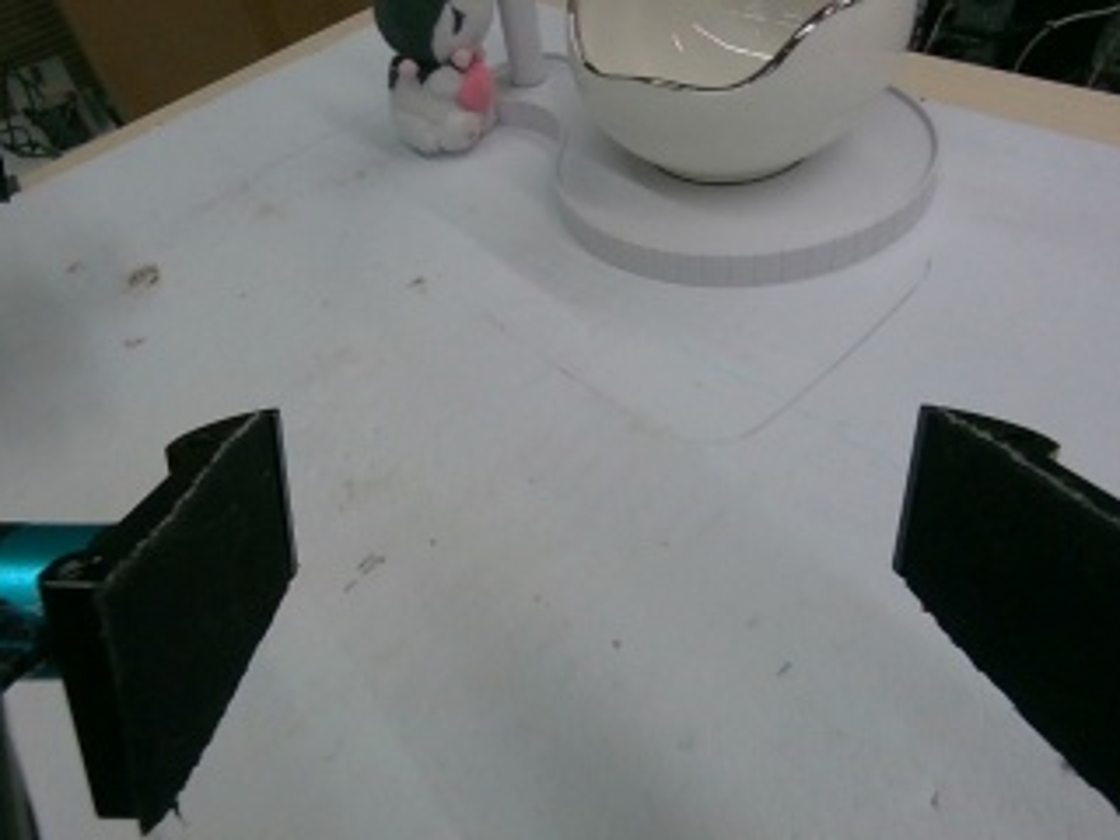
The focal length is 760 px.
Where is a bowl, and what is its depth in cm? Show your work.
Pixel: (736, 89)
Endpoints: (582, 92), (880, 92)
Size in pixels = 880 - 582 = 298 px
Physical size ~ 11.3 cm
Depth = focal length * physical size / size in pixels = 760 * 11.3 / 298 = 28.8 cm
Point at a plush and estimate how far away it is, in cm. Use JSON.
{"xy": [439, 68], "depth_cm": 38.5}
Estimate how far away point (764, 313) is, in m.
0.283
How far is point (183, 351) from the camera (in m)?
0.340
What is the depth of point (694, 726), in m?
0.189
